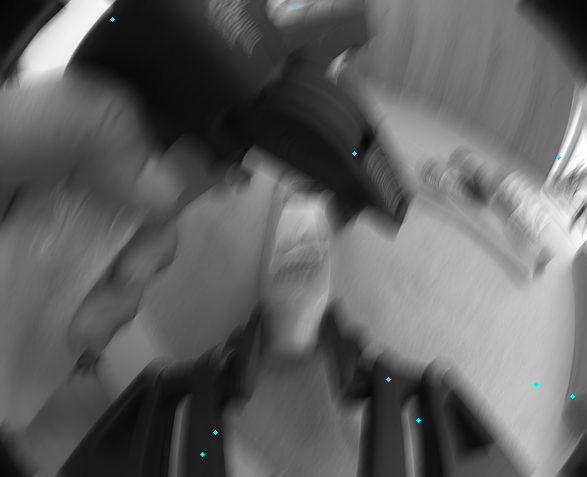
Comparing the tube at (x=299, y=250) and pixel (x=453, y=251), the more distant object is pixel (x=453, y=251).
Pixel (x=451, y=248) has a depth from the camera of 16 centimetres.
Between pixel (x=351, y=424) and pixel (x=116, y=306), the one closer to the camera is pixel (x=116, y=306).
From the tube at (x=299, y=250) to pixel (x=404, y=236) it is 9 centimetres.
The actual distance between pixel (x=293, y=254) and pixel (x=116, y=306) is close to 10 centimetres.
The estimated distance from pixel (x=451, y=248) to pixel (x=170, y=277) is 22 centimetres.
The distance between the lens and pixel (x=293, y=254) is 13 centimetres.
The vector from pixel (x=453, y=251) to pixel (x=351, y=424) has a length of 15 centimetres.
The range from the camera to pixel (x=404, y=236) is 16 centimetres.
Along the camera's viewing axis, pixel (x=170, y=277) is 15 centimetres out.
